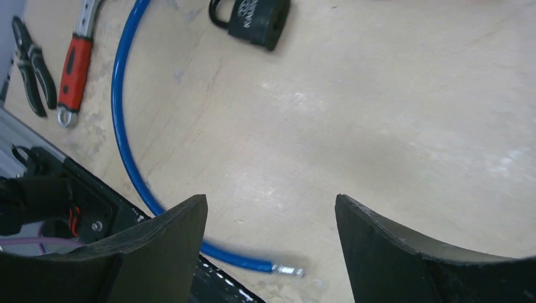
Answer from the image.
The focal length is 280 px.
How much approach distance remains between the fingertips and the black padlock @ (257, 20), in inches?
7.3 inches.

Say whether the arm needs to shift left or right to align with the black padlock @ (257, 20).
Left.

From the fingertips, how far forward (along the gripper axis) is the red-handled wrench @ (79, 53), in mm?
274 millimeters.

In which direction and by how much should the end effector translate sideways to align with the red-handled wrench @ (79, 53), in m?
Left: 0.263 meters.

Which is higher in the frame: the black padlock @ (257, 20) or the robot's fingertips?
The black padlock @ (257, 20).

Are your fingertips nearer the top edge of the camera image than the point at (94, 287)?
Yes.

